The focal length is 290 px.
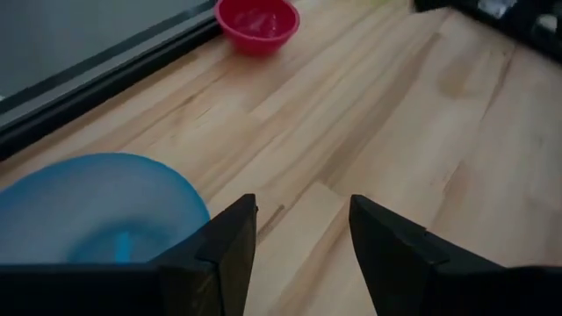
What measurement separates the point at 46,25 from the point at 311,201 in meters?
1.893

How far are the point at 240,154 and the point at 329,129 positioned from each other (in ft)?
0.407

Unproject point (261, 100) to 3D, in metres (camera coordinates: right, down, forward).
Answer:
(-0.030, -0.081, 0.382)

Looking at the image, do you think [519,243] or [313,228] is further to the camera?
[519,243]

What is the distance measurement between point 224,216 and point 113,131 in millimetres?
299

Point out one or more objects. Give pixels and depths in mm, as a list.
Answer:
- light blue bowl (97, 206): 277 mm

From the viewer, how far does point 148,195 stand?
0.291 m

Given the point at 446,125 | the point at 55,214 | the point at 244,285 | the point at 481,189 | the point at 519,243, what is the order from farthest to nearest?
the point at 446,125
the point at 481,189
the point at 519,243
the point at 55,214
the point at 244,285

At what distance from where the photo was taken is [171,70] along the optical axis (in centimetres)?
38.3

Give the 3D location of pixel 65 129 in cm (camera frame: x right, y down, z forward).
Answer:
(-24.3, -3.5, 31.4)

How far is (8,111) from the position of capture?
0.299m

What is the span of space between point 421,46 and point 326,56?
197 mm

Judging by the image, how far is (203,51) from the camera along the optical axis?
1.345 feet

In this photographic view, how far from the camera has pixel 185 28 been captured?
15.58 inches

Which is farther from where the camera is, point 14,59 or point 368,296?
point 14,59

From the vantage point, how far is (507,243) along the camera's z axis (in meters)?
0.331

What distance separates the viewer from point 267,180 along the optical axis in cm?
32.3

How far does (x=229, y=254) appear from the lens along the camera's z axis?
6.8 centimetres
